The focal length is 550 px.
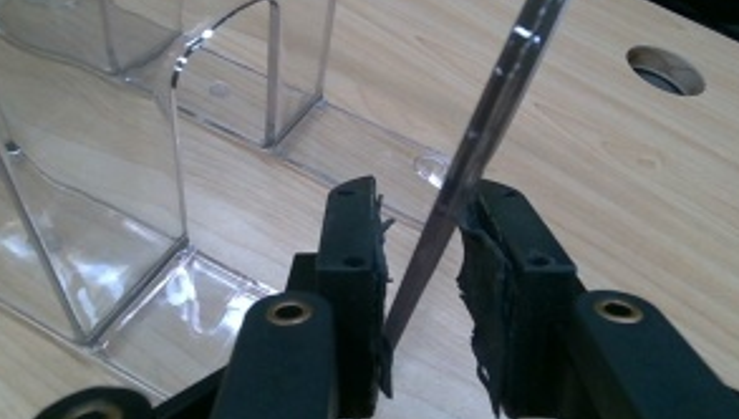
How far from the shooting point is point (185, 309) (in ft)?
0.59

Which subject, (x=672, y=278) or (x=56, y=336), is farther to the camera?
(x=672, y=278)

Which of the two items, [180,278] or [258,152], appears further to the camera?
[258,152]

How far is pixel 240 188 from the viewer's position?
8.48 inches

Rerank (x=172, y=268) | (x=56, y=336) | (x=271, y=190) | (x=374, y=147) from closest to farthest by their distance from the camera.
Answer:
(x=56, y=336)
(x=172, y=268)
(x=271, y=190)
(x=374, y=147)

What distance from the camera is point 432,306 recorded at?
0.20 m

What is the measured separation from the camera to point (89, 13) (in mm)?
277

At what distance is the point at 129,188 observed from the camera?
210 mm

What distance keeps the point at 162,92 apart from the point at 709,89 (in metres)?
0.31

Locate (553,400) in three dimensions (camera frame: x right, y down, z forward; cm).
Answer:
(2.6, 2.7, 7.8)

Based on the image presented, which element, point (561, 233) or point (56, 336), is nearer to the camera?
point (56, 336)

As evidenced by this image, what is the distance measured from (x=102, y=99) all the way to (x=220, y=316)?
12.2 cm

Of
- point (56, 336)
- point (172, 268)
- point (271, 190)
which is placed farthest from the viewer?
point (271, 190)

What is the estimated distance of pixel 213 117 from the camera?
23.8 cm

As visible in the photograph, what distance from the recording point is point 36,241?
0.17 metres

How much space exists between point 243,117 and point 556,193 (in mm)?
143

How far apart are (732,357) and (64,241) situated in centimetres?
24.5

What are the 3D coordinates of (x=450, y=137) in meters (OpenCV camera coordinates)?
(0.038, -0.034, 0.258)

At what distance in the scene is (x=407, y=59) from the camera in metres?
0.29

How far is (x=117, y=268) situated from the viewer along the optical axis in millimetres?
186

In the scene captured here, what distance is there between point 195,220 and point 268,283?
38 mm

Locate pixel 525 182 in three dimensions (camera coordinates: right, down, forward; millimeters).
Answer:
(70, -12, 245)
